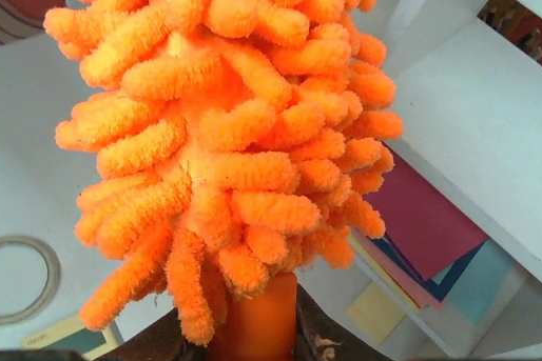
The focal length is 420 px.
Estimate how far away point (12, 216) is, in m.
0.444
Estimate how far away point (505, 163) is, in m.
0.252
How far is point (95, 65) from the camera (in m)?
0.090
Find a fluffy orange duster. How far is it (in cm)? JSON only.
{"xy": [235, 127], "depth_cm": 8.2}
